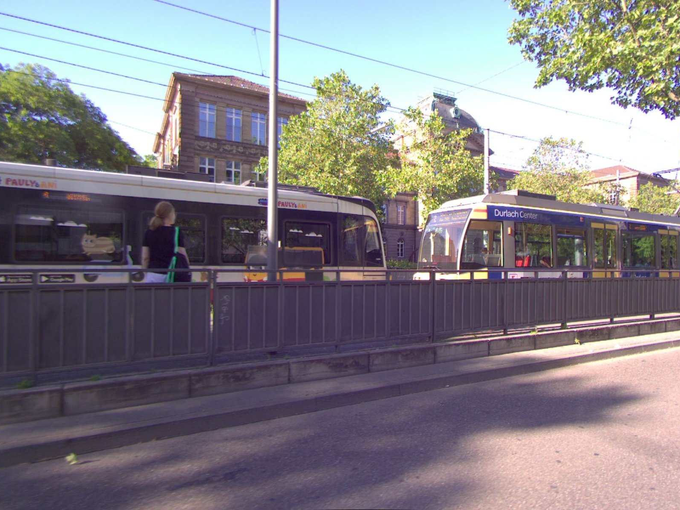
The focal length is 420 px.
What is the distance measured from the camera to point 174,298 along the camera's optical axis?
163 inches

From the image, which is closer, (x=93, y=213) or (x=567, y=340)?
(x=567, y=340)

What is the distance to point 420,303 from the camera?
5532 millimetres

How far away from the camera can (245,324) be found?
445 cm

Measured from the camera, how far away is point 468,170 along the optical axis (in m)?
19.9

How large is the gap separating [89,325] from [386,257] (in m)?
10.5

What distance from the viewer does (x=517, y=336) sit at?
6.10 meters

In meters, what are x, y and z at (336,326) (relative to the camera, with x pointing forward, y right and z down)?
(4.90, -0.03, 0.80)

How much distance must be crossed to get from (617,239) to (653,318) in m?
7.06

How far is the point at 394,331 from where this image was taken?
17.3 ft

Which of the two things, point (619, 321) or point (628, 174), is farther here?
point (628, 174)

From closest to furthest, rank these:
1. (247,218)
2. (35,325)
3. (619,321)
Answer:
(35,325), (619,321), (247,218)

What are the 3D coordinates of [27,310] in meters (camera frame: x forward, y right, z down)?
(3.64, -2.57, 0.44)

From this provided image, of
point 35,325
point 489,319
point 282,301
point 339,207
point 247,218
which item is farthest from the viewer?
point 339,207

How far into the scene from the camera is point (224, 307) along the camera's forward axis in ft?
14.3

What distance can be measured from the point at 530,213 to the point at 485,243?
9.01 feet

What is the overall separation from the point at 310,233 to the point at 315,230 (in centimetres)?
20

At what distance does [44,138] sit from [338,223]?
991 inches

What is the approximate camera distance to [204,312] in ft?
14.0

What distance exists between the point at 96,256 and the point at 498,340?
8791 mm

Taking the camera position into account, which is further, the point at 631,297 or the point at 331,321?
the point at 631,297

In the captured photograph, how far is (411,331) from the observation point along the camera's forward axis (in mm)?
5457

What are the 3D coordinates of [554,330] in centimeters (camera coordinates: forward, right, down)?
(658, 349, 118)
